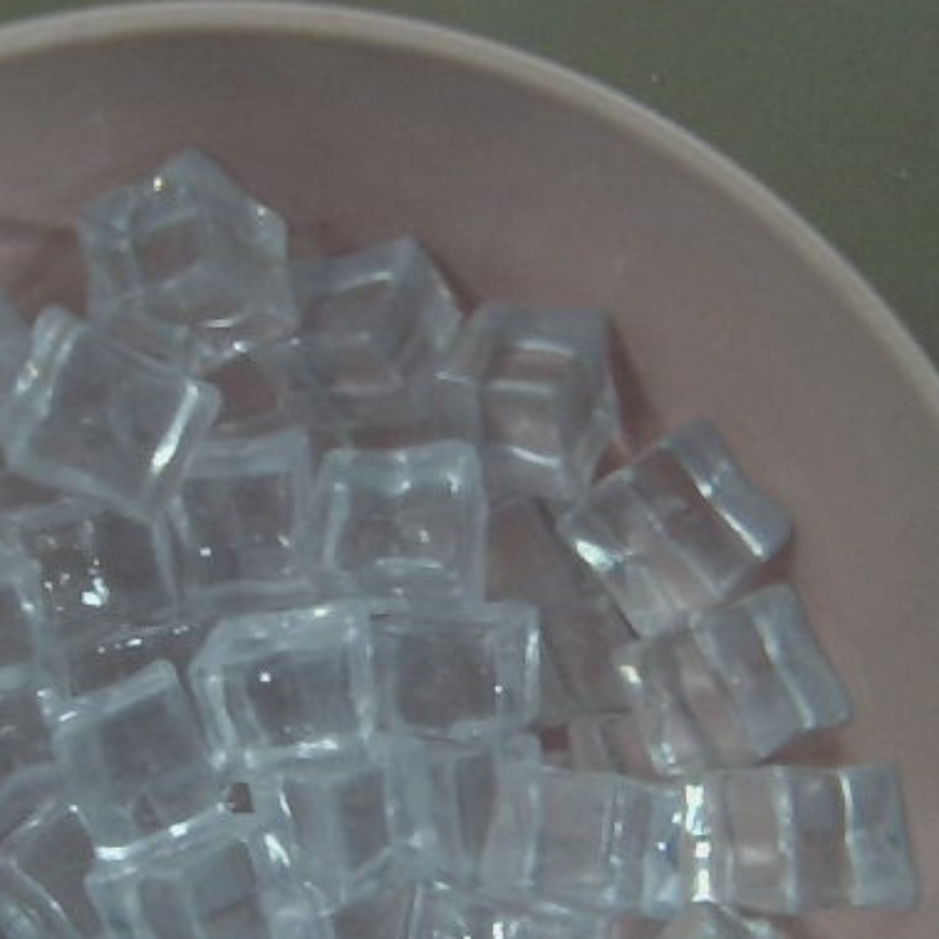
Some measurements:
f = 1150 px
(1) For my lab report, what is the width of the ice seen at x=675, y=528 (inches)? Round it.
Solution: 1
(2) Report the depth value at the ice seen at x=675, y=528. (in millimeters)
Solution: 197
